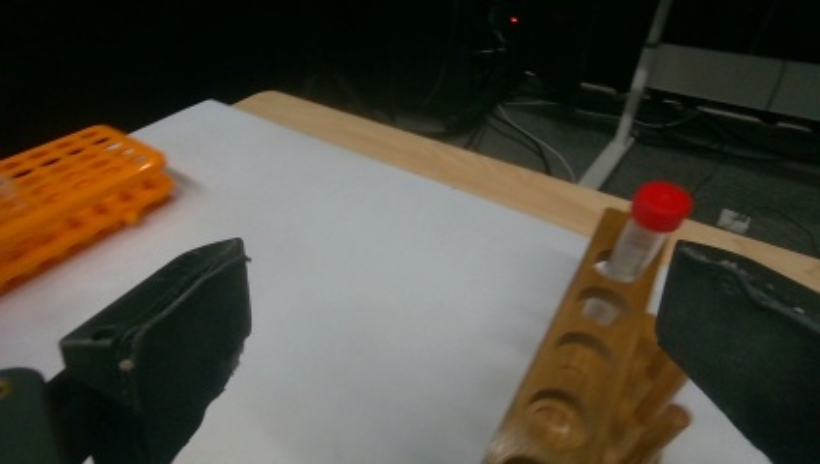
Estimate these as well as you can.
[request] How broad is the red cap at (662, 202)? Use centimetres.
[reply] 2.2 cm.
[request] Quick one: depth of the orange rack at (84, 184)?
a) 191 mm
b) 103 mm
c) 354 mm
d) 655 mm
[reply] c
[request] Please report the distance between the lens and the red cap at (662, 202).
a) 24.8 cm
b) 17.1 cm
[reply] b
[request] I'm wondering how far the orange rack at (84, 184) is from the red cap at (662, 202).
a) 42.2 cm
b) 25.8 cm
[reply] a
